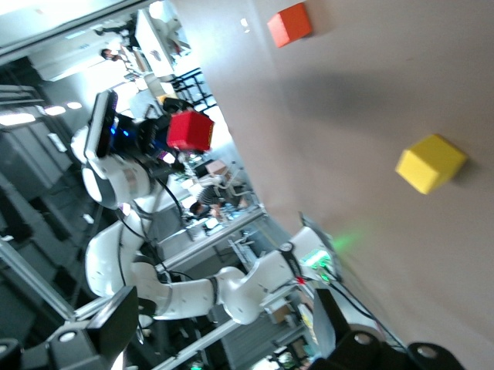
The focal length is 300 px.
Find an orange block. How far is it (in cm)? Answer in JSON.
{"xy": [290, 25], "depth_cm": 49.6}
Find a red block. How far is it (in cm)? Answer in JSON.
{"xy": [189, 121], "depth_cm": 41.6}
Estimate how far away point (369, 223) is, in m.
0.658
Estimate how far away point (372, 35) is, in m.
0.397
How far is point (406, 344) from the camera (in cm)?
80.1
